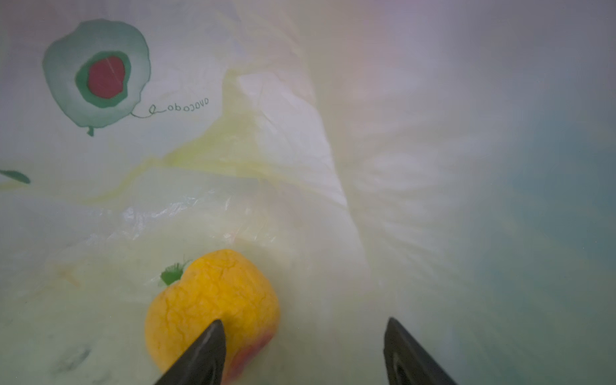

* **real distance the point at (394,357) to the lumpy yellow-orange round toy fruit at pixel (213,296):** 8 cm
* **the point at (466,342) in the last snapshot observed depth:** 16 cm
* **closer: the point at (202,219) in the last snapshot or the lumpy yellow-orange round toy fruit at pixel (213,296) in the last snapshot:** the lumpy yellow-orange round toy fruit at pixel (213,296) in the last snapshot
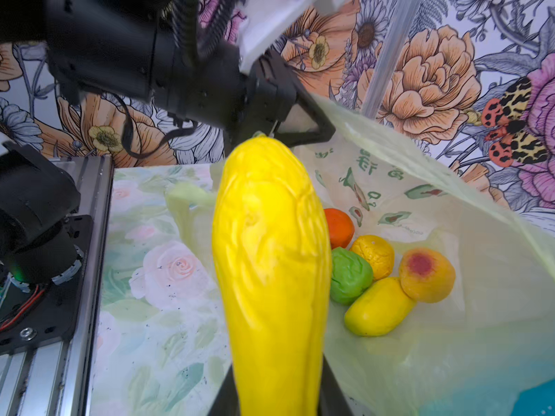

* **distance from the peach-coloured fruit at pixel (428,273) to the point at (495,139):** 39 cm
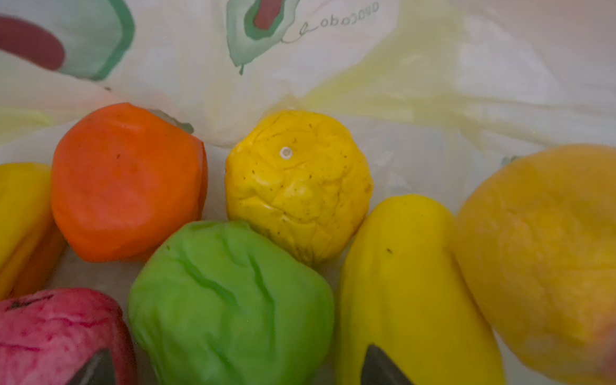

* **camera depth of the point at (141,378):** 15 cm
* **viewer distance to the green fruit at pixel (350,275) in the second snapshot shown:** 32 cm
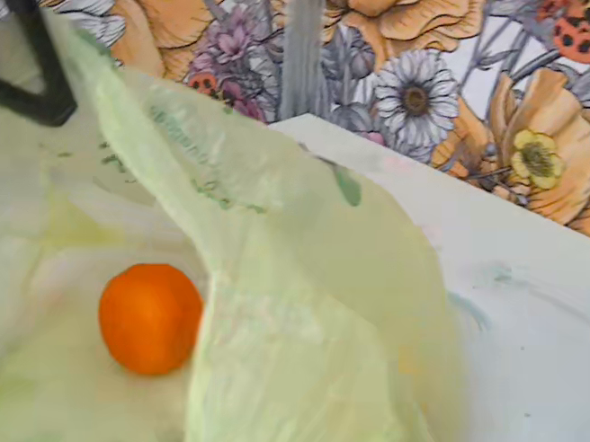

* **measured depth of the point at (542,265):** 59 cm
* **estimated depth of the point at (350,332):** 19 cm
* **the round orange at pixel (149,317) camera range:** 41 cm
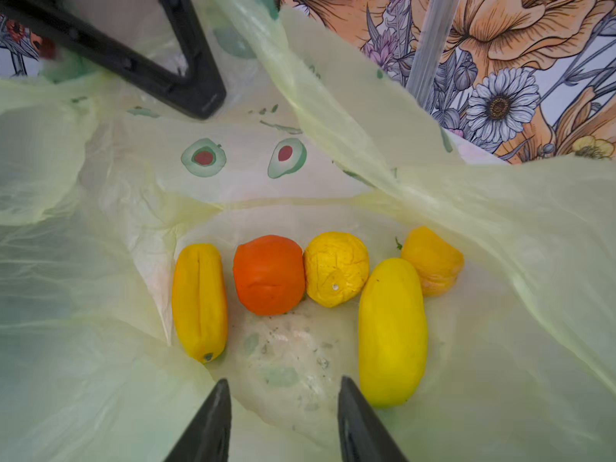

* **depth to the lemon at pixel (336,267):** 24 cm
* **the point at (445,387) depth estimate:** 23 cm
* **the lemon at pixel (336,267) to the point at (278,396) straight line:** 11 cm
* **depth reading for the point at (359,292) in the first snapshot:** 17 cm
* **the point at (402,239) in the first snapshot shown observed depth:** 21 cm
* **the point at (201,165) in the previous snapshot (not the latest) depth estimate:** 26 cm
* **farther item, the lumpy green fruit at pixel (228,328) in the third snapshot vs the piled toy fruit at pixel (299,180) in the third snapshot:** the piled toy fruit
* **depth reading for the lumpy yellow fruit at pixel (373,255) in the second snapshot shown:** 36 cm
